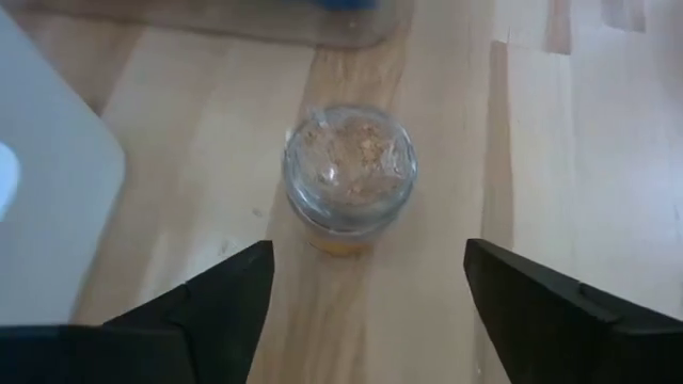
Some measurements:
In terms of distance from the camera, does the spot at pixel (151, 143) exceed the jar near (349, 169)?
yes
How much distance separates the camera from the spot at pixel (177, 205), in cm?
14.6 centimetres
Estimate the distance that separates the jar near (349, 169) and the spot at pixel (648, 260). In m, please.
0.150 metres
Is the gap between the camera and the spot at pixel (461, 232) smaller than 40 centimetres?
yes
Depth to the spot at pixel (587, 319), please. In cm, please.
6.1 centimetres
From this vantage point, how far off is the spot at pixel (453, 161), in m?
0.161 metres
